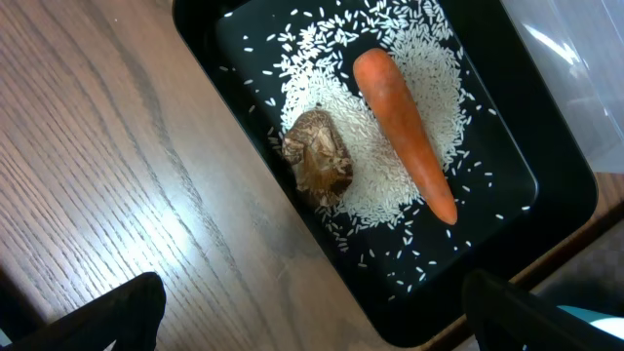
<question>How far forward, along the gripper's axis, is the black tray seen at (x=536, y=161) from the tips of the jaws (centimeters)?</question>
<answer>15.8 centimeters</answer>
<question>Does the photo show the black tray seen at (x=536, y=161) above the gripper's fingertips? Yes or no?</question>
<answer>Yes</answer>
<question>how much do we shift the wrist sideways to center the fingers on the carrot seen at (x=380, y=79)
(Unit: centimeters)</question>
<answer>Right 4.4 centimeters</answer>
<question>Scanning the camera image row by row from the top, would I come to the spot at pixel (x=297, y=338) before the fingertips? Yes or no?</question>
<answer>No</answer>
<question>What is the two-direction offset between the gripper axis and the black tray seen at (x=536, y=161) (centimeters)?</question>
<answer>Right 17.6 centimeters; down 2.7 centimeters</answer>
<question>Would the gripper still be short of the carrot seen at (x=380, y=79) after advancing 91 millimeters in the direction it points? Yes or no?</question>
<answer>Yes</answer>
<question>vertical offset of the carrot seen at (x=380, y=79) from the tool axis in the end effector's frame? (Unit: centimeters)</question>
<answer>Up 3.8 centimeters</answer>
